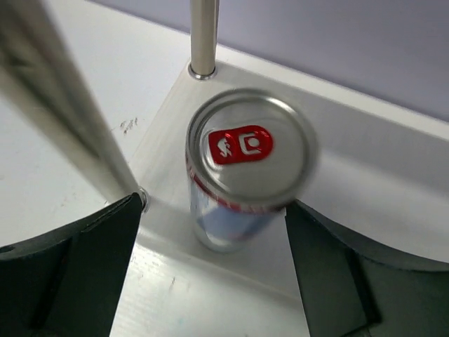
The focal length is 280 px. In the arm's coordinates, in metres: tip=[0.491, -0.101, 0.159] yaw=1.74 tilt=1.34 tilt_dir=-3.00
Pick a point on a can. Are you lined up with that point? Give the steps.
Can: at (251, 143)
Going straight down, the gripper lands at: (212, 202)
Offset right in the picture ~ 0.010 m
Offset up in the picture ~ 0.004 m
Picture right, in the arm's axes = (cos(yaw), sin(yaw)) = (cos(1.74), sin(1.74)) = (-0.168, 0.986)
Picture up, in the arm's axes = (-sin(yaw), cos(yaw)) = (-0.986, -0.168)
Move = offset right * picture right + offset up * picture up = 0.010 * (-0.168, 0.986) + 0.004 * (-0.986, -0.168) = (-0.006, 0.009) m
New position = tip + move = (0.491, -0.101) + (-0.006, 0.009) = (0.485, -0.092) m
Distance to move = sqrt((-0.006)**2 + 0.009**2) = 0.011 m
Lined up (within 0.02 m)? 0.011 < 0.02, so yes
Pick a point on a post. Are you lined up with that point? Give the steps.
Post: at (203, 10)
Going straight down, the gripper lands at: (212, 202)
Offset right in the picture ~ -0.012 m
Offset up in the picture ~ 0.158 m
Picture right, in the arm's axes = (cos(yaw), sin(yaw)) = (cos(1.74), sin(1.74)) = (-0.168, 0.986)
Picture up, in the arm's axes = (-sin(yaw), cos(yaw)) = (-0.986, -0.168)
Move = offset right * picture right + offset up * picture up = -0.012 * (-0.168, 0.986) + 0.158 * (-0.986, -0.168) = (-0.154, -0.038) m
New position = tip + move = (0.491, -0.101) + (-0.154, -0.038) = (0.337, -0.139) m
Distance to move = sqrt((-0.154)**2 + (-0.038)**2) = 0.159 m
Lined up (within 0.02 m)? 0.159 >= 0.02, so no
